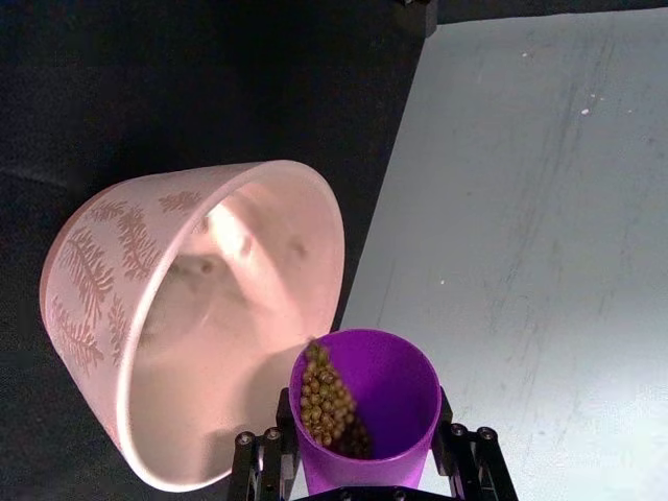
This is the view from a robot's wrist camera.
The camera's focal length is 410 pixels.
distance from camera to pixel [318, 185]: 17.9 cm.
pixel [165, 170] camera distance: 20.4 cm.
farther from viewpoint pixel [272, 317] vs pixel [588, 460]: Pixel [588, 460].
